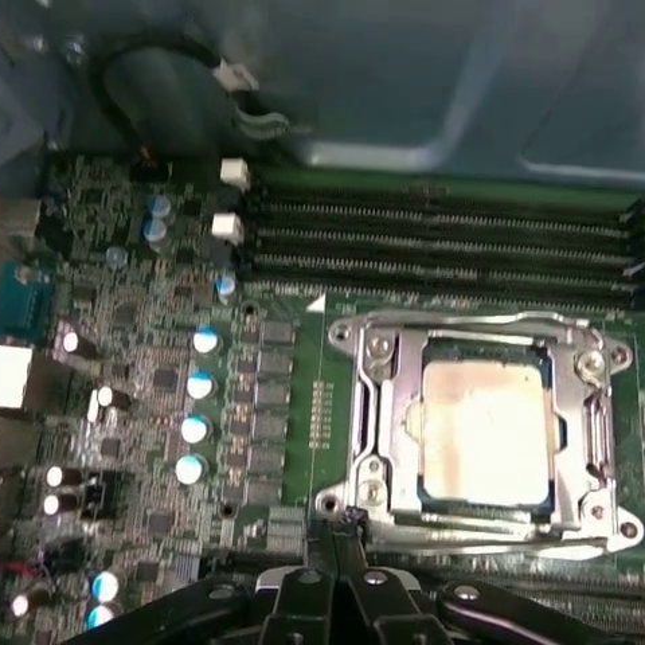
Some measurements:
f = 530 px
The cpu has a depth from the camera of 0.167 meters.
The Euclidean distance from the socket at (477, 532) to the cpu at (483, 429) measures 0.032 meters.
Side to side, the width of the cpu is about 0.048 meters.
